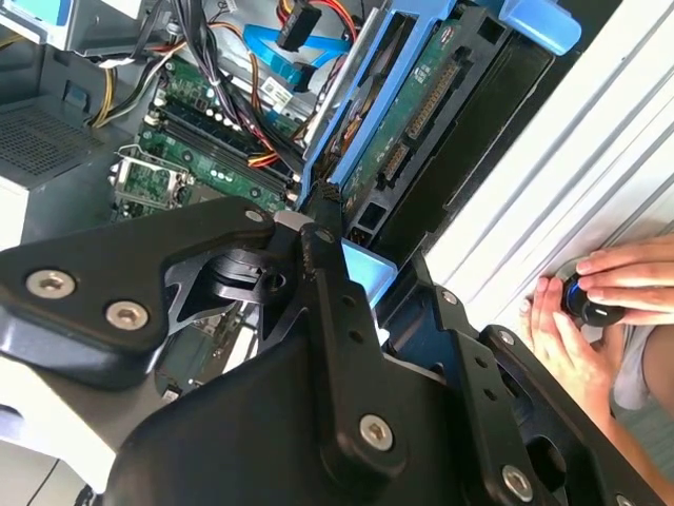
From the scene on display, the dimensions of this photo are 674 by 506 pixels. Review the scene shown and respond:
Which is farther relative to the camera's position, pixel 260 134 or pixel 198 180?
pixel 198 180

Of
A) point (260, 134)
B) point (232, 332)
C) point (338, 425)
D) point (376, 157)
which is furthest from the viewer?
point (232, 332)

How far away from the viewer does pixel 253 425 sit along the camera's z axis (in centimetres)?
6.2

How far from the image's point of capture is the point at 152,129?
1.328 feet

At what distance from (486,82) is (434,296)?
60mm

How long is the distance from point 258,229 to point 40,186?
28.2 centimetres

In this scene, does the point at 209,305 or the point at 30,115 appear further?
the point at 30,115

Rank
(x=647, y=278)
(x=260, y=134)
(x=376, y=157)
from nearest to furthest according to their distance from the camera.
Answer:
(x=376, y=157) < (x=260, y=134) < (x=647, y=278)

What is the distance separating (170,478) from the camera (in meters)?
0.051

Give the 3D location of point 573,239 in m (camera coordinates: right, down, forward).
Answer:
(0.257, -0.012, 0.447)

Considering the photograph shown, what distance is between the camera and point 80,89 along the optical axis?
1.317ft

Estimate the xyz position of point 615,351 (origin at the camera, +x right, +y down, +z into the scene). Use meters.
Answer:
(0.325, 0.116, 0.478)

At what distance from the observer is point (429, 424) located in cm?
7.8

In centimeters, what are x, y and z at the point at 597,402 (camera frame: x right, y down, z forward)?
(29.5, 17.0, 46.5)

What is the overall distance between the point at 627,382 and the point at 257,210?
809 millimetres

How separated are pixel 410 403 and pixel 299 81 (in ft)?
0.585

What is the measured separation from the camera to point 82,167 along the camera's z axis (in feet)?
1.141

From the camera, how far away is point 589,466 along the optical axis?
8.3 centimetres

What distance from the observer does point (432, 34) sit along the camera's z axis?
0.409ft

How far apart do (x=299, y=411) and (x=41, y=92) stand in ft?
1.557

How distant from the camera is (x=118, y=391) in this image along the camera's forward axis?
0.213 ft

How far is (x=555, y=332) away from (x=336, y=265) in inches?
16.65

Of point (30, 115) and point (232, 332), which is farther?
point (232, 332)
